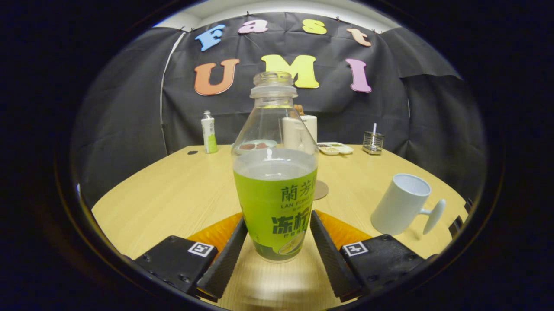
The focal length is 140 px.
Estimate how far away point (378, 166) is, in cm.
40.3
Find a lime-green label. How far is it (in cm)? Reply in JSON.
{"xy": [275, 200], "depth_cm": 7.6}
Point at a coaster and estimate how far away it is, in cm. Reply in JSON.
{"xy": [322, 188], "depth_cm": 28.0}
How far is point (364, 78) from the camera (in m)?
0.635
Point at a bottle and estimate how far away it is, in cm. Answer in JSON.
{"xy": [274, 148], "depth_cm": 7.5}
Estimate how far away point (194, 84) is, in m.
0.604
